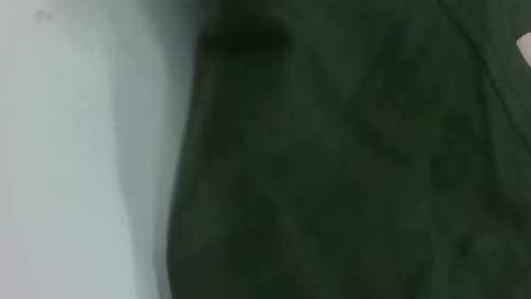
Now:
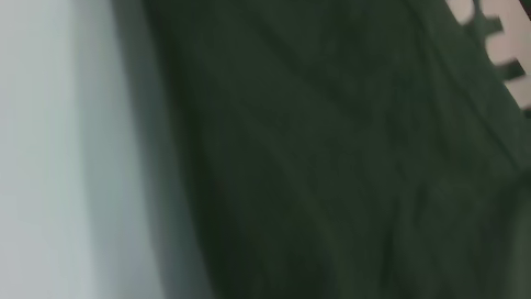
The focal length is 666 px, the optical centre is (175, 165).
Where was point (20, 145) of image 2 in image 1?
out of view
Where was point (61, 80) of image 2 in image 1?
[38, 150]
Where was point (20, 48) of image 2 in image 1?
out of view
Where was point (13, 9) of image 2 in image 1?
out of view
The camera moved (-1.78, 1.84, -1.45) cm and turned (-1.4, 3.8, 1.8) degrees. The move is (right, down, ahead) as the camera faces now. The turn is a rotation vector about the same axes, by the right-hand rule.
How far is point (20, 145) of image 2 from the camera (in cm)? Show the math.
Same point in image 1: out of view, so can't triangulate
Estimated depth ≈ 19.5 cm
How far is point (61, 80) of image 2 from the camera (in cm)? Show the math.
Same point in image 1: (38, 150)
Lens distortion: small
With the camera's turn undone = (38, 150) rotated by (1.4, -3.8, -1.8) degrees = (-10, 138)
Shift in x = -10 − 61 = -71 px
Pixels from centre = -10 − 175 = -185 px
Depth = (focal length × move right − pixels from centre × move ahead) / shift = (666 × (-1.78) − (-185) × (-1.45)) / (-71) = (-1185.48 − 268.25) / (-71) = -1453.73 / (-71) = 20.5 cm
